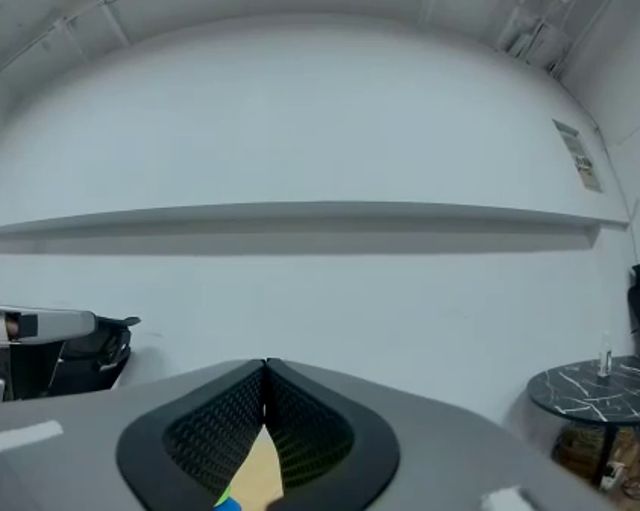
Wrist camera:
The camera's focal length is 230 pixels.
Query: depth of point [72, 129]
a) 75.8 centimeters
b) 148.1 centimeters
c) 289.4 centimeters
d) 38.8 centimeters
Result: a
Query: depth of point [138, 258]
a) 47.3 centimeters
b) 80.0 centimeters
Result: b
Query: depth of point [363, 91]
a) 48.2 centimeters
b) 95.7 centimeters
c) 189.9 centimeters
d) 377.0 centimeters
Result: b
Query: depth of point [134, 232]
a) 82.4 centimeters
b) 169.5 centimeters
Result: a
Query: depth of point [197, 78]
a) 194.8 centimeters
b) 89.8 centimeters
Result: b
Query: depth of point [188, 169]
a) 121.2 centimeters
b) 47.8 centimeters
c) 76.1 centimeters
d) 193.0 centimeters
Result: c
